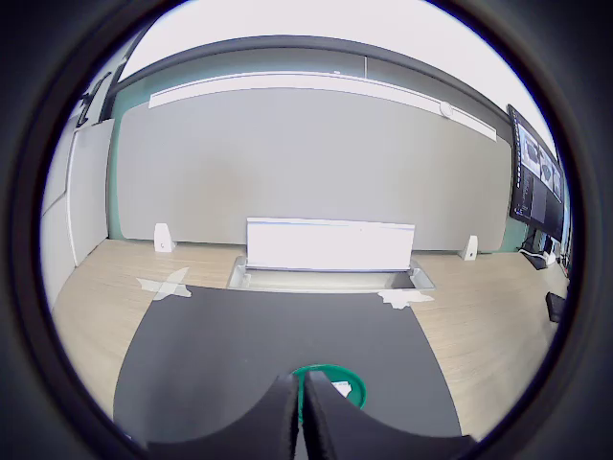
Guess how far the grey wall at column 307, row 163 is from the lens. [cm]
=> 45.7
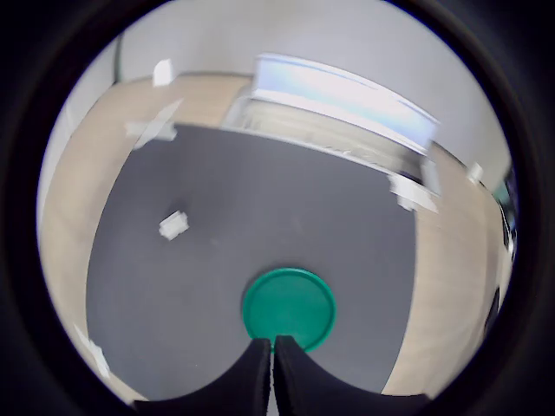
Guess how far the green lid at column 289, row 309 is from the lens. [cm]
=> 21.0
